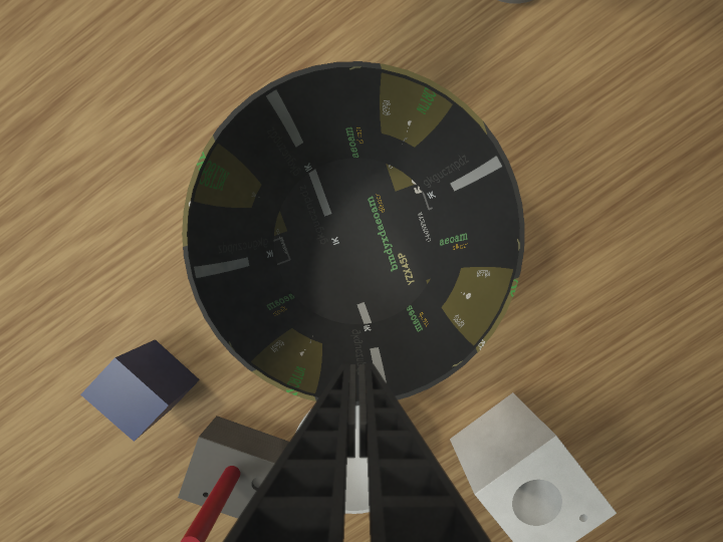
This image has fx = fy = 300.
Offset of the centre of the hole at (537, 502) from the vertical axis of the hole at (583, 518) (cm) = 3.8
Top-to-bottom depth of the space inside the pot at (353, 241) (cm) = 9.7
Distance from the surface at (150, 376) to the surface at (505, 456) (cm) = 30.0
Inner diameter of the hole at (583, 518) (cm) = 0.7
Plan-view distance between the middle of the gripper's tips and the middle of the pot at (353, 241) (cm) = 5.1
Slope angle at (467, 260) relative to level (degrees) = 72
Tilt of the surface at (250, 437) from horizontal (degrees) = 90
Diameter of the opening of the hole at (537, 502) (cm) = 3.8
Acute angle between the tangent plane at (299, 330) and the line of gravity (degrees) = 21
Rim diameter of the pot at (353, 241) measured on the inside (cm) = 20.1
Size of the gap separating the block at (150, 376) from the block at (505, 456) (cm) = 25.2
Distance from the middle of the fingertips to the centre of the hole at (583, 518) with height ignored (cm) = 23.6
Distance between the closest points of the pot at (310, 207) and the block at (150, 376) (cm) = 10.3
